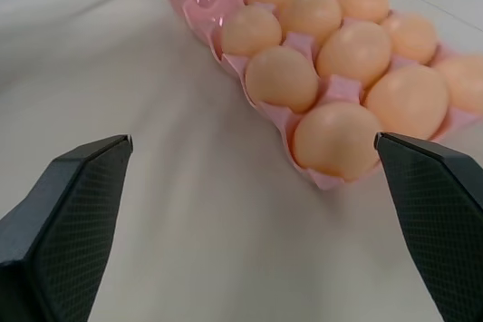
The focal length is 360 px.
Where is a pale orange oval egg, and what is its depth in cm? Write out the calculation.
Location: (334, 136)
Edge pixels: (327, 174), (349, 103)
Apparent span = √((349 - 327)² + (174 - 103)²) = 74 px
Physical span ≈ 3.6 cm
Distance from the camera = focal length × physical span / apparent span = 360 × 3.6 / 74 = 17.5 cm
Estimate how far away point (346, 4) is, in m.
0.251
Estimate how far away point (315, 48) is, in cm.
22.9
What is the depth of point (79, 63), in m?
0.274
